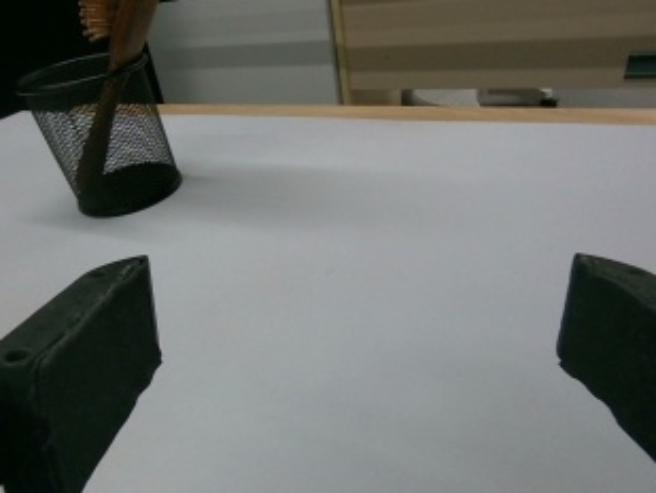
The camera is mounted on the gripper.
> Find the brush handle and give the pixel.
(115, 66)
> Say the depth of the cup.
30.2 centimeters
